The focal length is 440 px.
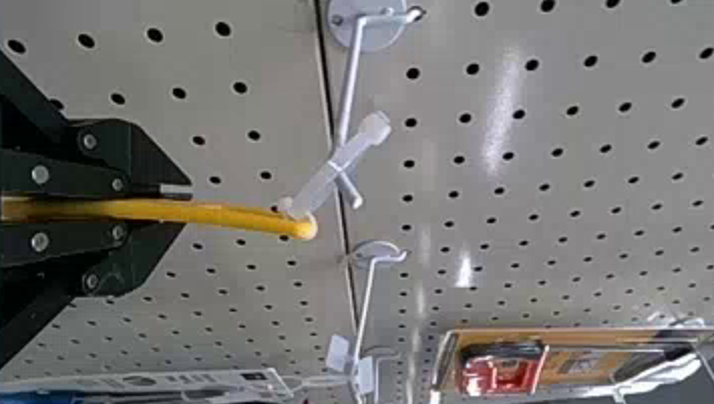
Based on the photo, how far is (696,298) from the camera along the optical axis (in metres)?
0.393

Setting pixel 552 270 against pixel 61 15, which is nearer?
pixel 61 15

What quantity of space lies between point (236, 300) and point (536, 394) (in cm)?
44.3

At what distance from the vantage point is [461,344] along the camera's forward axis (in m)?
0.379

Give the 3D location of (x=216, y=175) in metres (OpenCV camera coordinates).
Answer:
(-0.079, -0.015, 0.246)

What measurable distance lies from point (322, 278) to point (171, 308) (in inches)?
4.97

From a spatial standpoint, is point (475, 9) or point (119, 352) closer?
point (475, 9)

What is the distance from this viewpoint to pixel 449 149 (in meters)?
0.242

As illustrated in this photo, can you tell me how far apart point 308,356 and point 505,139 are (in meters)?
0.302

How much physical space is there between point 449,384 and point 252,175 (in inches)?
12.54

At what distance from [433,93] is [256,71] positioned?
0.085 meters

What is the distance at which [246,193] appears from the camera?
0.848 ft

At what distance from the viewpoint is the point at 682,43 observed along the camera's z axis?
20.1cm

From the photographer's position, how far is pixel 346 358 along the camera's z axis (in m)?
0.261

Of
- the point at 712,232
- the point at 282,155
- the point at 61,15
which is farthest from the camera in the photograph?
the point at 712,232

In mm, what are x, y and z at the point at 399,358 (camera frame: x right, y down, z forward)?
(44, 164, 451)

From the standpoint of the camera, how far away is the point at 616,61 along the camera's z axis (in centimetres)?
20.6

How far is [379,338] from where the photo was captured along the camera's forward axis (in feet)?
1.359

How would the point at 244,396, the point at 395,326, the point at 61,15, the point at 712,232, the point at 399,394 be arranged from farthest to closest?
the point at 399,394, the point at 395,326, the point at 712,232, the point at 244,396, the point at 61,15

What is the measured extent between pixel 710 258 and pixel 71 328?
531mm

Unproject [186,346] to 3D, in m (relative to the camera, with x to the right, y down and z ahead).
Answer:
(-0.158, 0.134, 0.402)

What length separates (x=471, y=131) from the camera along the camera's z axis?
23.3 cm

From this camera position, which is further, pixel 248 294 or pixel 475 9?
pixel 248 294
